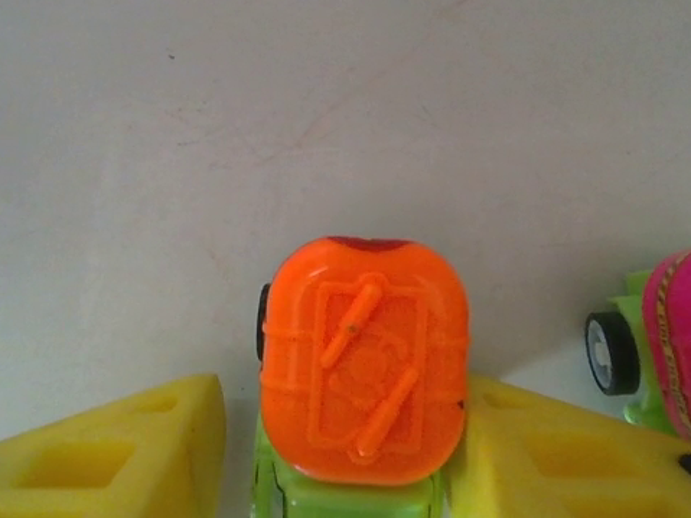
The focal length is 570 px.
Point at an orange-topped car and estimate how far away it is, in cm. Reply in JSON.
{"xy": [362, 321], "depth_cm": 6.6}
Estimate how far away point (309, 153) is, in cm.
10.6
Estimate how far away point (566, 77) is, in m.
0.103
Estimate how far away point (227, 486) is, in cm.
10.0
